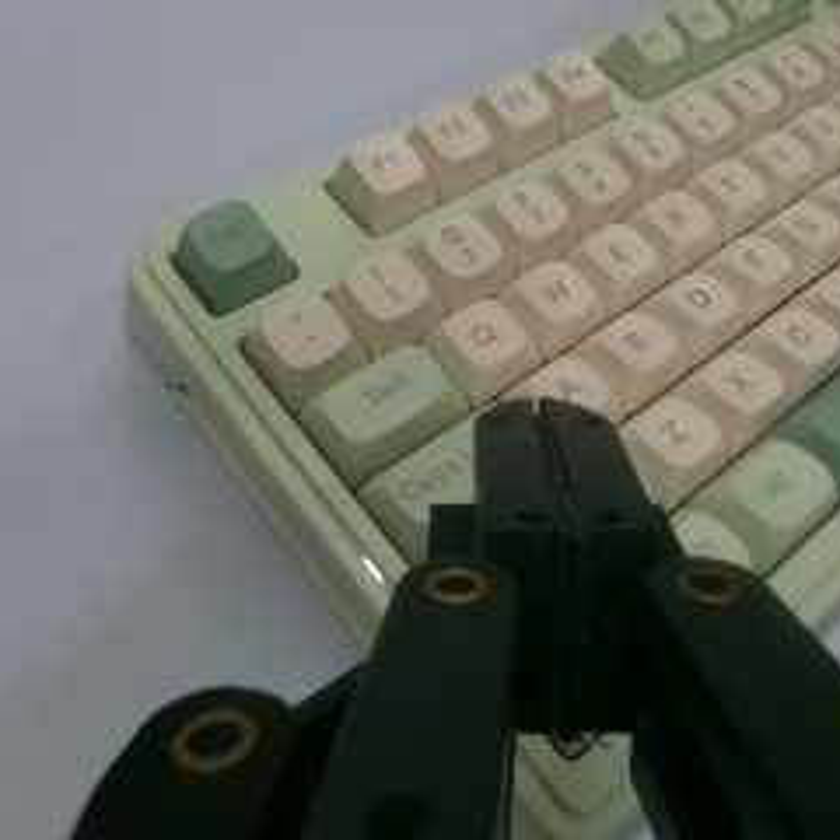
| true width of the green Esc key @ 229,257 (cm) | 1.8 |
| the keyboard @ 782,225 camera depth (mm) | 170 |
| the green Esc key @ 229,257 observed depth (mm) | 146 |
